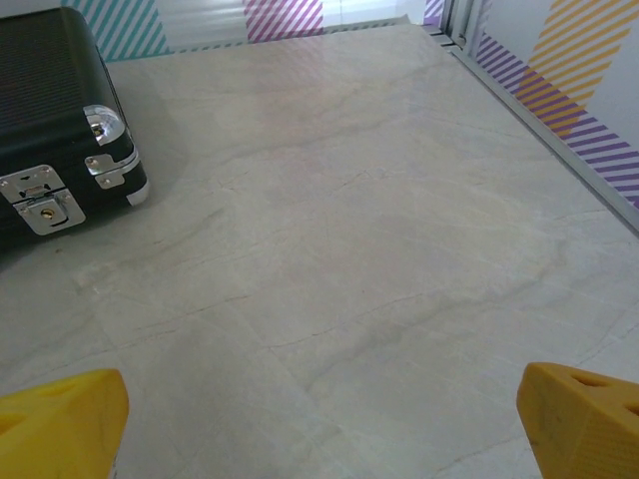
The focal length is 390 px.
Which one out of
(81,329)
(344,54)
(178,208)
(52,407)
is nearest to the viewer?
(52,407)

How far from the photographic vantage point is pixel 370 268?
0.222 m

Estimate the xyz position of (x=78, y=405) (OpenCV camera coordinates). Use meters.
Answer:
(-0.047, 0.033, 0.077)

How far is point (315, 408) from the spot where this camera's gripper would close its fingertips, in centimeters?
8.9

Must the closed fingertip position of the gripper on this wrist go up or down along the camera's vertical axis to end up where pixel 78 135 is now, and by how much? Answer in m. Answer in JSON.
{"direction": "up", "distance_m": 0.089}

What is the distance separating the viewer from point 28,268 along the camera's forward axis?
0.227 metres

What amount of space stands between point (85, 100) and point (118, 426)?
0.619ft

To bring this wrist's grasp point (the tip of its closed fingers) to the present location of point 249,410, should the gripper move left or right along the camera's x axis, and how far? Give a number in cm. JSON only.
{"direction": "left", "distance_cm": 3.1}

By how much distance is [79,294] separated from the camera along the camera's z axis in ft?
0.705

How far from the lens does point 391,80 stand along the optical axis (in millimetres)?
363

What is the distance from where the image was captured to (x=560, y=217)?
245 millimetres

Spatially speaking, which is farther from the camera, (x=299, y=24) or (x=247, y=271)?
(x=299, y=24)

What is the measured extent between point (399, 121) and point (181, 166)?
6.89 inches

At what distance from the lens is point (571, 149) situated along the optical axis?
1.196ft

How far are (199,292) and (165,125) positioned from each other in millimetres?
174

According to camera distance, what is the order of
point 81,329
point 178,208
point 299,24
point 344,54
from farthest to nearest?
point 299,24, point 344,54, point 178,208, point 81,329

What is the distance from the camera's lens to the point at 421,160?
285 mm

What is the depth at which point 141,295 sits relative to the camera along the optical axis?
0.214m

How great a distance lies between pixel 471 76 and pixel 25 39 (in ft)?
1.183

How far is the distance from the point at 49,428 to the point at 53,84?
0.226 meters

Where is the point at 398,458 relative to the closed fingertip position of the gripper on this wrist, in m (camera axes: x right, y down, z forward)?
(0.033, 0.054, 0.067)

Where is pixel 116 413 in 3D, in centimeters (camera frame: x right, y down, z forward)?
(-4.6, 4.0, 9.0)

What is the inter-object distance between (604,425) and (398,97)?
12.55 inches

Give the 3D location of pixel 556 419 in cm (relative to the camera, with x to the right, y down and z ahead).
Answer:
(5.0, 3.7, 8.0)

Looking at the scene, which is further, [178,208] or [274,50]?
[274,50]

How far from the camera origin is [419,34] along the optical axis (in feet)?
1.404
